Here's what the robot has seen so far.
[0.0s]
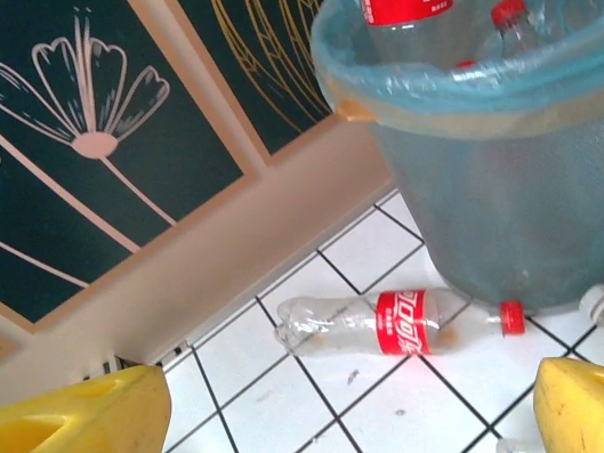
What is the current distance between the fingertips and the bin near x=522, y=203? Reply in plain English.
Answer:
From the end effector fingertips to the bin near x=522, y=203 it is 26.0 cm.
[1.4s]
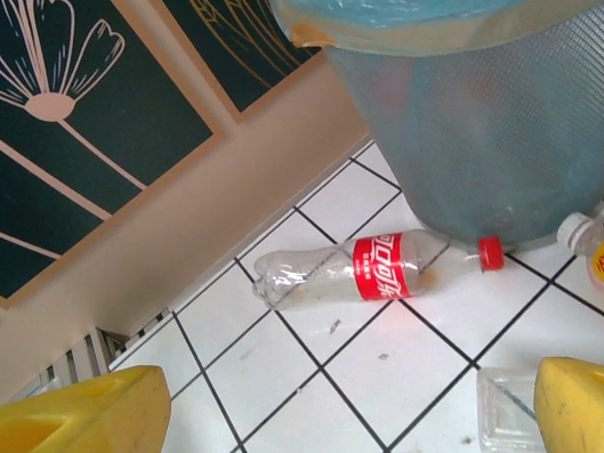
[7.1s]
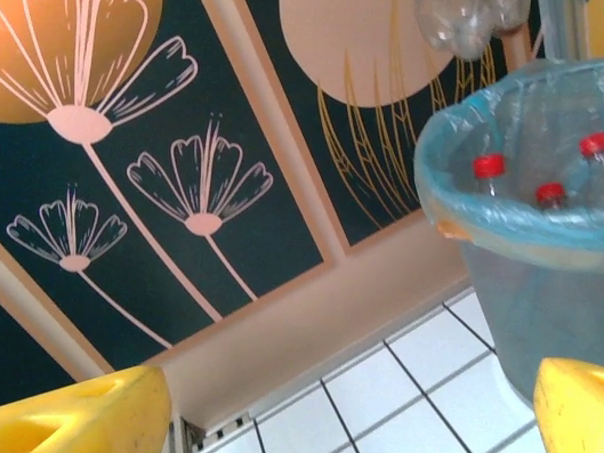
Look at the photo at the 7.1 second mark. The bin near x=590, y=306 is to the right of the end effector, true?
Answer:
Yes
